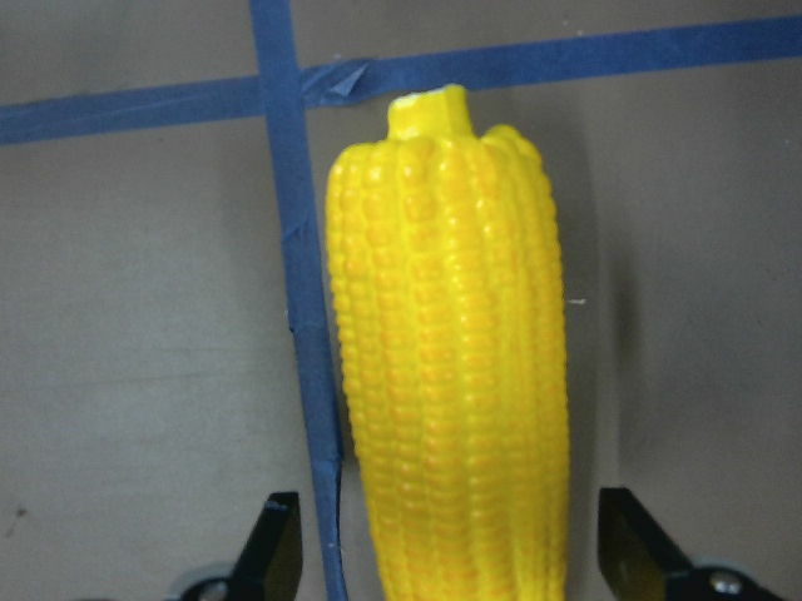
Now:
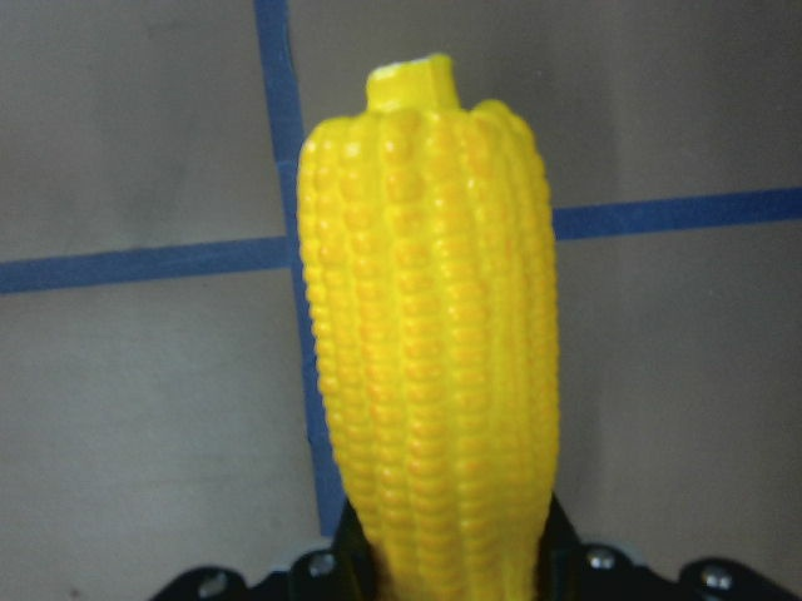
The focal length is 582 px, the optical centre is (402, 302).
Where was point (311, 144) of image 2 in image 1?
moved
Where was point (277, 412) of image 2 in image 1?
[252, 296]
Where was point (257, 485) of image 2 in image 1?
[231, 384]
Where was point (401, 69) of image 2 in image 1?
moved
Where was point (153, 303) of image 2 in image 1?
[100, 163]
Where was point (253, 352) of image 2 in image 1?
[222, 223]
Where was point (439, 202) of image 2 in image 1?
moved
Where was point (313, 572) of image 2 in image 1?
on the gripper
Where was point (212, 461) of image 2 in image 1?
[177, 356]
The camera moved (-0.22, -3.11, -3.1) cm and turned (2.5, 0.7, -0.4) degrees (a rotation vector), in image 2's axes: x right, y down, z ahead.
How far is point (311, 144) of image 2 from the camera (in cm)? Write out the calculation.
In image 1: it moved, so can't triangulate
Estimated depth ≈ 11.5 cm
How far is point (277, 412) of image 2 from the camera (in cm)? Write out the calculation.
In image 1: (252, 296)
Lens distortion: small
Without the rotation = (252, 296) rotated by (-2.5, -0.7, 0.4) degrees = (244, 320)
Parallax in y = 320 - 412 = -92 px
Pixels from centre = 320 - 302 = 18 px
Depth = (focal length × move down - pixels from centre × move ahead) / parallax = (582 × (-3.11) - 18 × (-3.1)) / (-92) = (-1810.02 - (-55.8)) / (-92) = -1754.22 / (-92) = 19.1 cm
